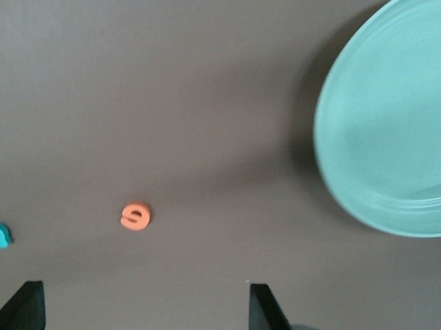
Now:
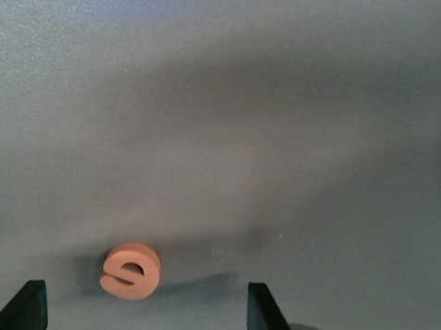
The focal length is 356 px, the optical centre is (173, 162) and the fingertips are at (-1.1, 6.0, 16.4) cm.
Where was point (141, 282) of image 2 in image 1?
[141, 220]
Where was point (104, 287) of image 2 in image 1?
[122, 223]
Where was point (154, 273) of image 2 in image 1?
[147, 216]
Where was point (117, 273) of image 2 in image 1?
[129, 216]
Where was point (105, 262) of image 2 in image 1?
[123, 211]
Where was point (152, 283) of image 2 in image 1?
[146, 220]
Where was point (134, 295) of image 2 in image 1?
[138, 227]
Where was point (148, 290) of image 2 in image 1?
[145, 224]
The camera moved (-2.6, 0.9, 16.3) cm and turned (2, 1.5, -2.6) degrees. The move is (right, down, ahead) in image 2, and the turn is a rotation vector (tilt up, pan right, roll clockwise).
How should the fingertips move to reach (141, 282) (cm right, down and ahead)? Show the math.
In image 1: (141, 220)
Lens distortion: small
With the camera's turn undone = (141, 220) rotated by (-2, -1.5, 2.6) degrees = (128, 231)
Disparity in y = 231 - 282 = -51 px
Pixels from centre = 231 - 162 = 69 px
Depth = (focal length · move down - pixels from centre · move ahead) / disparity = (356 · 0.9 - 69 · 16.3) / (-51) = (320.4 - 1124.7) / (-51) = -804.3 / (-51) = 15.8 cm
Right of the camera = (x - centre x) · depth / focal length = (141 - 173) · 15.8 / 356 = -1.4 cm
Down from the camera = (y - centre y) · depth / focal length = (282 - 162) · 15.8 / 356 = 5.3 cm
From the fingertips = (right, down, depth) - fingertips = (-1.4, 5.3, 15.8) - (-1.1, 6.0, 16.4) = (-0.3, -0.7, -0.6) cm
Would closing now pinch that exact spot? yes
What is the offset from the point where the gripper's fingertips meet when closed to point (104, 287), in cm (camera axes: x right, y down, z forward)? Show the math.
In image 1: (122, 223)
Lens distortion: small
With the camera's turn undone = (122, 223) rotated by (-2, -1.5, 2.6) degrees = (109, 234)
Disparity in y = 234 - 287 = -53 px
Pixels from centre = 234 - 162 = 72 px
Depth = (focal length · move down - pixels from centre · move ahead) / disparity = (356 · 0.9 - 72 · 16.3) / (-53) = (320.4 - 1173.6) / (-53) = -853.2 / (-53) = 16.1 cm
Right of the camera = (x - centre x) · depth / focal length = (104 - 173) · 16.1 / 356 = -3.1 cm
Down from the camera = (y - centre y) · depth / focal length = (287 - 162) · 16.1 / 356 = 5.7 cm
From the fingertips = (right, down, depth) - fingertips = (-3.1, 5.7, 16.1) - (-1.1, 6.0, 16.4) = (-2.0, -0.3, -0.3) cm
Would closing now pinch that exact spot? maybe
